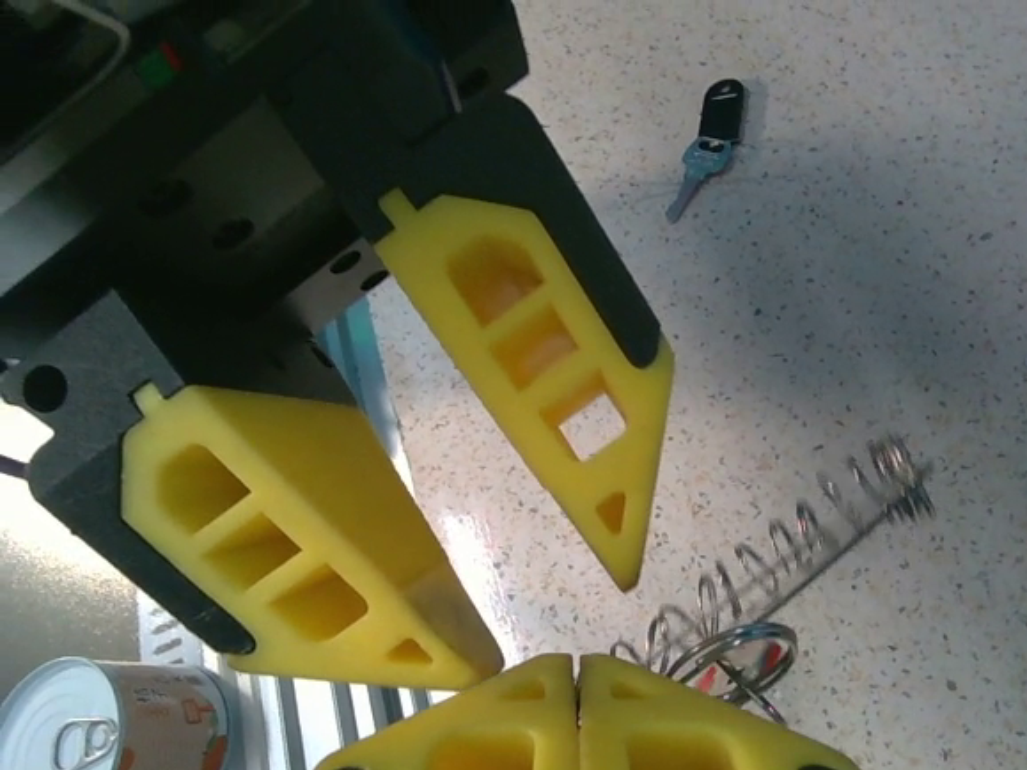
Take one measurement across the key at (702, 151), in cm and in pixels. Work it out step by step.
Physical size ~ 2.5 cm
Endpoints: (688, 146), (730, 161)
Size in pixels = sqrt((730 - 688)**2 + (161 - 146)**2) = 45 px
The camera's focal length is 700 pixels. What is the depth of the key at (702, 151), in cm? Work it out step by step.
Distance = focal length * physical size / size in pixels = 700 * 2.5 / 45 = 38.9 cm
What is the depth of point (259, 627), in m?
0.099
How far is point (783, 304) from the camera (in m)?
0.329
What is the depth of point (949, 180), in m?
0.326
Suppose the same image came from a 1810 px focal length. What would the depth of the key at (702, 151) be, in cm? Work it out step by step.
Distance = focal length * physical size / size in pixels = 1810 * 2.5 / 45 = 100.6 cm
